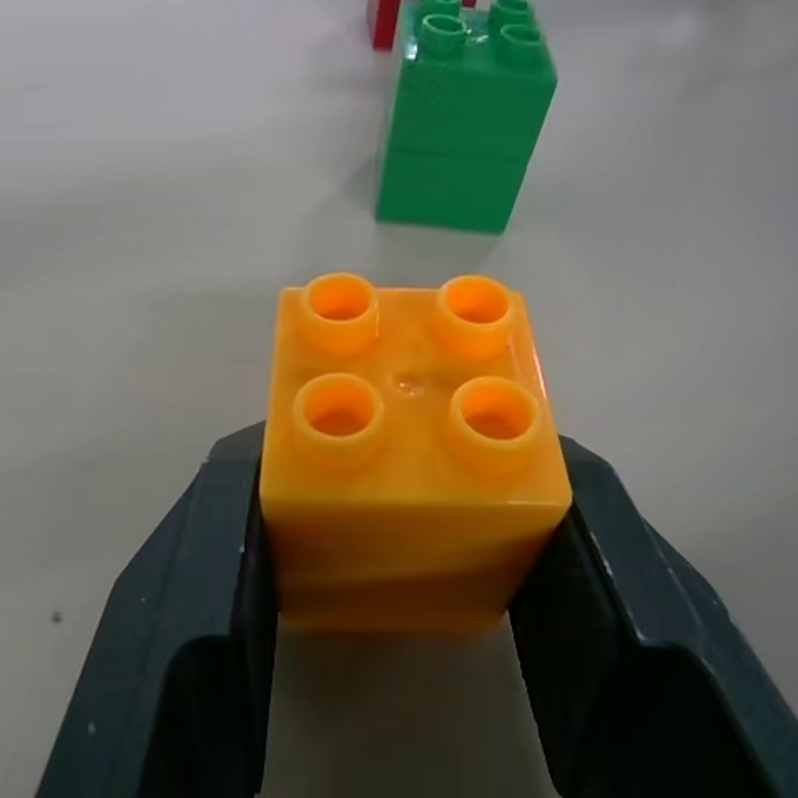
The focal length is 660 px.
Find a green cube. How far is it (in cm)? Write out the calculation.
Position in the image: (466, 115)
Edge pixels: (393, 104), (543, 121)
Apparent span = √((543 − 393)² + (121 − 104)²) = 151 px
Actual span ≈ 3.2 cm
Depth = focal length × actual span / apparent span = 660 × 3.2 / 151 = 14.0 cm
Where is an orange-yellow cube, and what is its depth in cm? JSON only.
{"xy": [411, 458], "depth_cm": 7.0}
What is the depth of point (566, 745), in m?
0.069
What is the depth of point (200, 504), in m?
0.069
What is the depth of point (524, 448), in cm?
6.7
